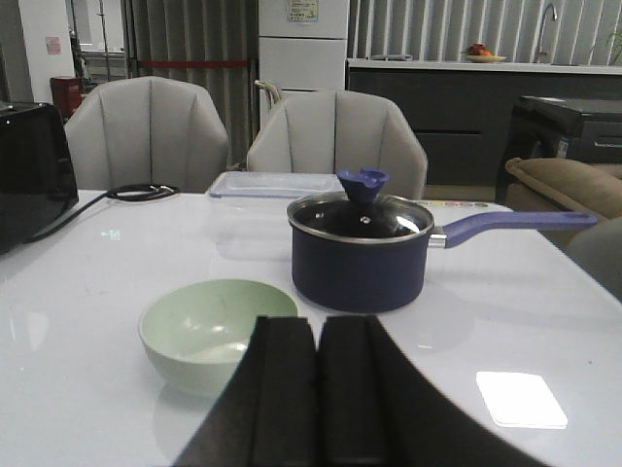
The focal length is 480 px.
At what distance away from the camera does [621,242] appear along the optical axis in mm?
666

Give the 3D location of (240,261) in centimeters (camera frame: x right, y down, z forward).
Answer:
(-9.3, 5.4, 65.9)

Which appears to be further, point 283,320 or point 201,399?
point 201,399

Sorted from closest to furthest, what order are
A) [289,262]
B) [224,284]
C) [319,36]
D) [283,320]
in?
[283,320] → [224,284] → [289,262] → [319,36]

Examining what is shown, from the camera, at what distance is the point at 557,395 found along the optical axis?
16.51 inches

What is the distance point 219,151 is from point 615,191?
113.3 cm

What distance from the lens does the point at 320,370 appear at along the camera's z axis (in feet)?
0.323

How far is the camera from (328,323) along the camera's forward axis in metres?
0.114

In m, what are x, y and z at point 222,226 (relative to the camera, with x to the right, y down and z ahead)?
(-0.141, 0.006, 0.783)

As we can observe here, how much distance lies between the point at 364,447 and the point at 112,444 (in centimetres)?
33.9

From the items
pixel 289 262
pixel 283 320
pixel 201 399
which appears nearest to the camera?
pixel 283 320

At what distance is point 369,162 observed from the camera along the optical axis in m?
1.348

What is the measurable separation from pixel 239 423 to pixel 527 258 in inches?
27.54

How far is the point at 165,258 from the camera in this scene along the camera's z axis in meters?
0.661

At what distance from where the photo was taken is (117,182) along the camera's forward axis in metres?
1.566

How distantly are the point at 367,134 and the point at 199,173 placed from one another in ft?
1.817

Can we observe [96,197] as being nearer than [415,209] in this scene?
No

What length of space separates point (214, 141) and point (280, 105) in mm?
279

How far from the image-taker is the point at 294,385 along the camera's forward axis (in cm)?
9.0

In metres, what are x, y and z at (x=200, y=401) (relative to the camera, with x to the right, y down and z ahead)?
(-0.089, 0.149, 0.400)

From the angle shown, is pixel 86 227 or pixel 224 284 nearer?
pixel 224 284

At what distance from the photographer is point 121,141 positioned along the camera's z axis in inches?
60.44

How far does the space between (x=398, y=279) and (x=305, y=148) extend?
0.884 m
